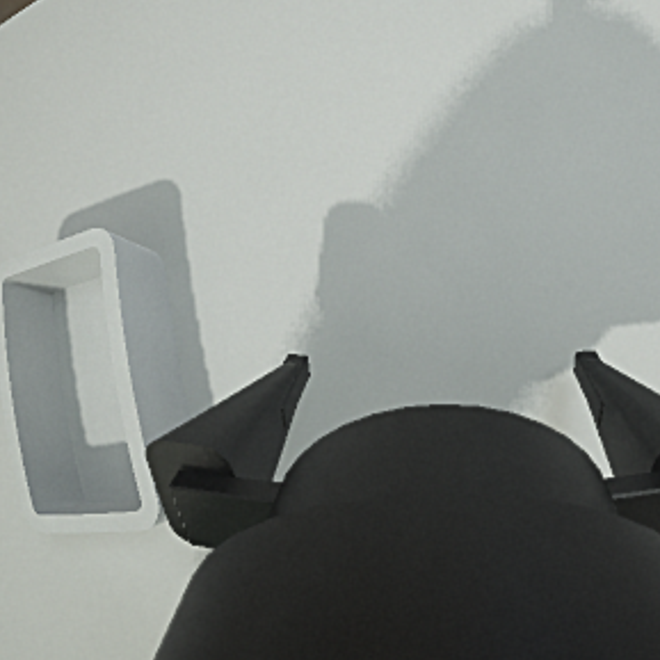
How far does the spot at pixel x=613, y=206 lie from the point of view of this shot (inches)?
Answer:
6.3
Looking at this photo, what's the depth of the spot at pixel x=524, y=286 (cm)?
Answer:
16.7
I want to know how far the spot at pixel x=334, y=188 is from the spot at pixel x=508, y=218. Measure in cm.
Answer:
6.2
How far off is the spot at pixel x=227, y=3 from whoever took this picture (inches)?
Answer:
8.2
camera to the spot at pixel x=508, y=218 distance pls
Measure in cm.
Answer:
17.0
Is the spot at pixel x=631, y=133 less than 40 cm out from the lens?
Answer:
Yes.
